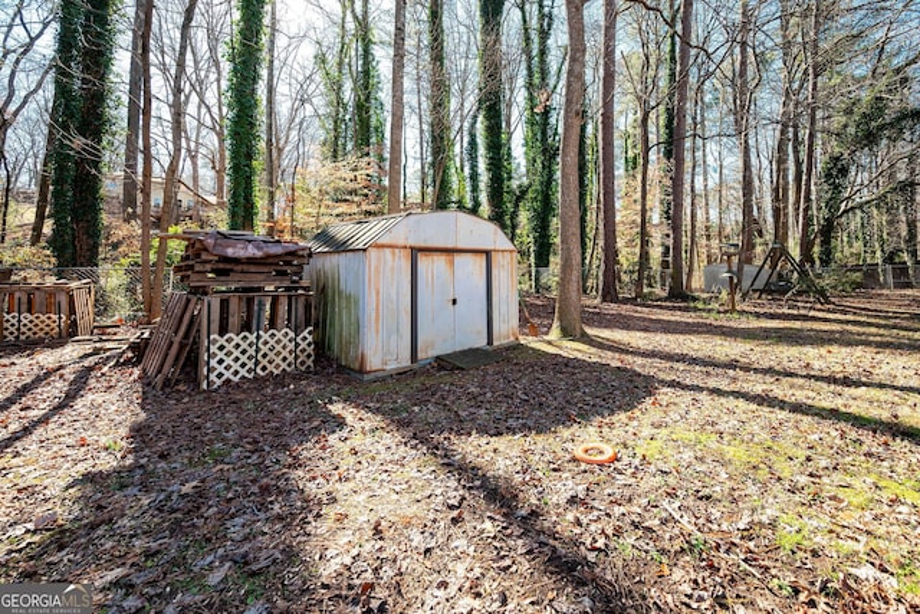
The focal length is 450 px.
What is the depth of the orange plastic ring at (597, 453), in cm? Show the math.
Edge pixels: (573, 453), (617, 453)
True size ~ 38.9 cm
Size in the image = 617 - 573 = 44 px
Depth = focal length * true size / size in the image = 450 * 38.9 / 44 = 397.8 cm
